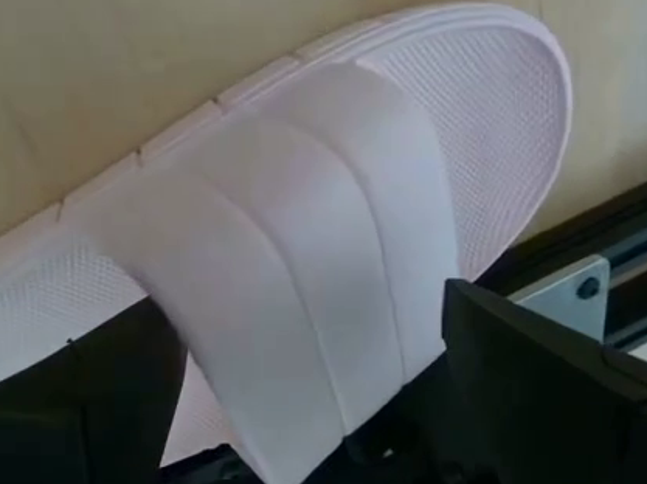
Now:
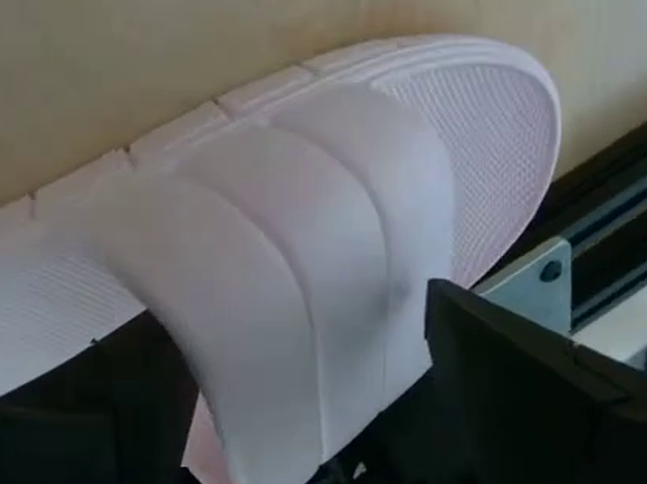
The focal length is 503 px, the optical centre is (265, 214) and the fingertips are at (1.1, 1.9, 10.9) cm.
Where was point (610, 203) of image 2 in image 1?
out of view
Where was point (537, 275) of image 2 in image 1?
[574, 290]
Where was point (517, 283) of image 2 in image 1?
[551, 295]
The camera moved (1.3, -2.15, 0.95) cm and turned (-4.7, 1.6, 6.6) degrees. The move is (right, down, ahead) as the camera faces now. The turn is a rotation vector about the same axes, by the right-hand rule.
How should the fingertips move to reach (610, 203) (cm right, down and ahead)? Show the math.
Match in image 1: out of view, so can't triangulate
Estimated depth ≈ 18.3 cm
Right of the camera = (x - centre x) · depth / focal length = (610 - 265) · 18.3 / 503 = 12.6 cm
Down from the camera = (y - centre y) · depth / focal length = (203 - 214) · 18.3 / 503 = -0.4 cm
Offset = (right, down, depth) - fingertips = (12.6, -0.4, 18.3) - (1.1, 1.9, 10.9) = (11.5, -2.3, 7.4) cm
Would closing now pinch that exact spot? no
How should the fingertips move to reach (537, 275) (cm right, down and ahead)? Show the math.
Match in image 1: (574, 290)
Lens distortion: small
Without the rotation = (574, 290) rotated by (4.7, -1.6, -6.6) degrees = (557, 213)
Disparity in y = 213 - 275 = -62 px
Pixels from centre = 213 - 214 = -1 px
Depth = (focal length · move down - pixels from centre · move ahead) / disparity = (503 · (-2.15) - (-1) · 0.95) / (-62) = (-1081.45 - (-0.95)) / (-62) = -1080.5 / (-62) = 17.4 cm
Right of the camera = (x - centre x) · depth / focal length = (537 - 265) · 17.4 / 503 = 9.4 cm
Down from the camera = (y - centre y) · depth / focal length = (275 - 214) · 17.4 / 503 = 2.1 cm
Offset = (right, down, depth) - fingertips = (9.4, 2.1, 17.4) - (1.1, 1.9, 10.9) = (8.3, 0.2, 6.5) cm
Would closing now pinch that exact spot? no
